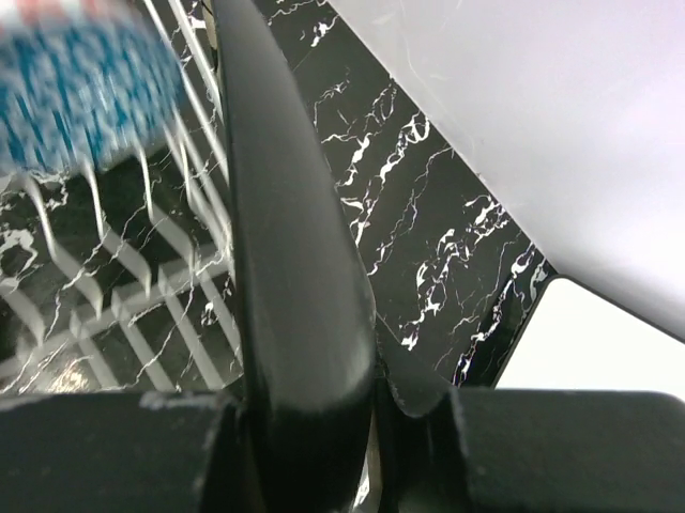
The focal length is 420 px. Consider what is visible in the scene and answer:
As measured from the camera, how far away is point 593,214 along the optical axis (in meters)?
0.43

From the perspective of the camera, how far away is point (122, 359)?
311mm

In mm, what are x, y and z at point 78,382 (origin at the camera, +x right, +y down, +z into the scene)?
(-193, 87, 298)

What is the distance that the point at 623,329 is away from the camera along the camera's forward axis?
0.48 metres

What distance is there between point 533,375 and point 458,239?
0.17m

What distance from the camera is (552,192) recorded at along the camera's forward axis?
1.432ft

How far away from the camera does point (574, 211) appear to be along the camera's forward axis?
0.44m

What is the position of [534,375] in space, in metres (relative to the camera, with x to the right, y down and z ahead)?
(0.211, 0.129, 0.468)

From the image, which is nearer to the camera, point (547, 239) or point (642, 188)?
point (642, 188)

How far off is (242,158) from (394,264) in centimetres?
35.7

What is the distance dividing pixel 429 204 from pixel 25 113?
35.0 cm

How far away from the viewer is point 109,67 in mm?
205

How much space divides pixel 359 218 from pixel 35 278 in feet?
0.86

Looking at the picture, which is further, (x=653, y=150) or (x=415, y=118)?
(x=415, y=118)

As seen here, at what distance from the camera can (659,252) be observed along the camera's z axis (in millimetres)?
421

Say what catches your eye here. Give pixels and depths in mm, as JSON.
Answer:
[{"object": "dark square plate", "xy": [300, 267], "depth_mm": 72}]

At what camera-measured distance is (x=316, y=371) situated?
0.07 meters

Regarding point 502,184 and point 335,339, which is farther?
point 502,184
